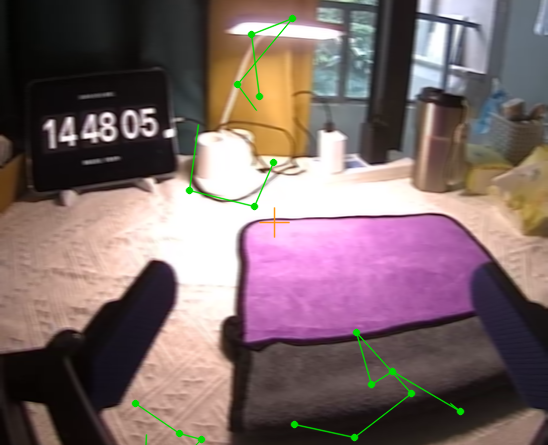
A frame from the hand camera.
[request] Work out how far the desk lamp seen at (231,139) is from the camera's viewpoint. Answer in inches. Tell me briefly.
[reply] Around 21.6 in.
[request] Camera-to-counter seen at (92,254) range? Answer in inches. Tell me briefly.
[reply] Roughly 15.2 in from the viewpoint.
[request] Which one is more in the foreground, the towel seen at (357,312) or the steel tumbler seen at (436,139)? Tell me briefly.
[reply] the towel
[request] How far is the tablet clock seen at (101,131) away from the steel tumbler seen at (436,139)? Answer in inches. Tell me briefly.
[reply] Close to 20.8 in.
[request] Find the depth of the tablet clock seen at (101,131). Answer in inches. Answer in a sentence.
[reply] It's 19.7 in away.
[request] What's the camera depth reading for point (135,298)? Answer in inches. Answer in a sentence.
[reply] It's 3.7 in away.
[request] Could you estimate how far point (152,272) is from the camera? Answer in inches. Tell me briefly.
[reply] 4.1 in from the camera.
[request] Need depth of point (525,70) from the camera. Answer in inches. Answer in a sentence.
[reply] It's roughly 73.9 in from the lens.
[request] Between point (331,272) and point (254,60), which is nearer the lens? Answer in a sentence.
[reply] It's point (331,272).
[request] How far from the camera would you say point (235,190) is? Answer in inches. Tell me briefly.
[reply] About 20.9 in from the camera.
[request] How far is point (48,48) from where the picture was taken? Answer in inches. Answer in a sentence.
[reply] It's about 18.4 in away.
